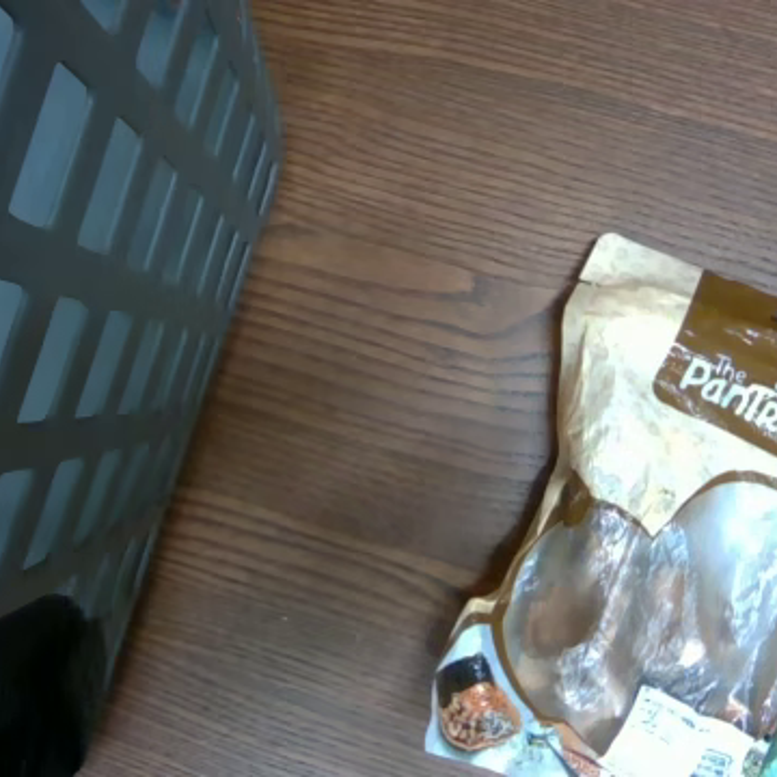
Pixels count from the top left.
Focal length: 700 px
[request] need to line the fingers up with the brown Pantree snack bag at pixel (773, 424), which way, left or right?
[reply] right
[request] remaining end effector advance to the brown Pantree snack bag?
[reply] 6 inches
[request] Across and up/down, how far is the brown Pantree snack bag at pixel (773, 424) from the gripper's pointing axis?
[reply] right 5 inches, then down 2 inches
